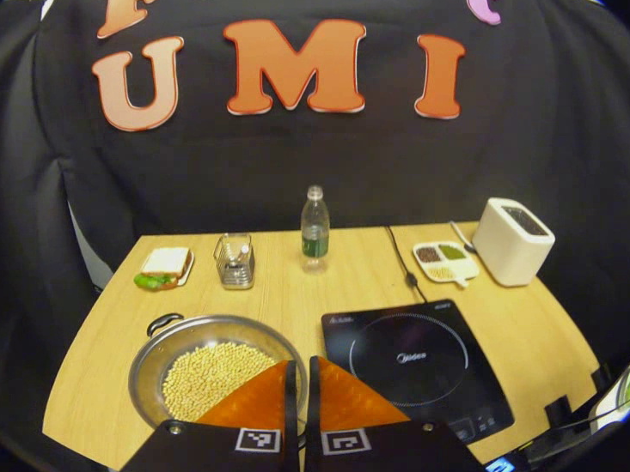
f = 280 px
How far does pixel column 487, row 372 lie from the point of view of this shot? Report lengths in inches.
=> Approx. 12.8 inches.
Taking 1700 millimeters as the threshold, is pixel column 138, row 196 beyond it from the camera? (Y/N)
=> N.
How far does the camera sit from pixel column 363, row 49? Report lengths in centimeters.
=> Approx. 53.1 centimeters.
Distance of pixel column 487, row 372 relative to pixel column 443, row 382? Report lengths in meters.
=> Approx. 0.085 meters.
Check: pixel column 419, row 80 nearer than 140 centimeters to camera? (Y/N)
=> Y.
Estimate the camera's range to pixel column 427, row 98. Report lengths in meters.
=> Approx. 0.637 meters.
